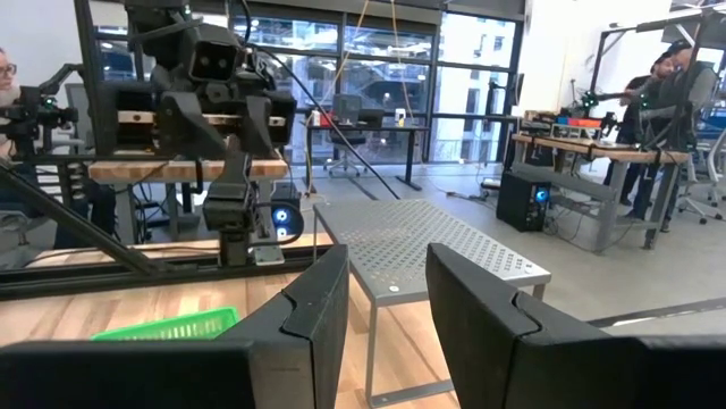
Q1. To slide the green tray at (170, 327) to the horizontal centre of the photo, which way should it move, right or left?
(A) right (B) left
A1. A

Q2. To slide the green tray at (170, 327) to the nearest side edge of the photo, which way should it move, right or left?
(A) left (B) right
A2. A

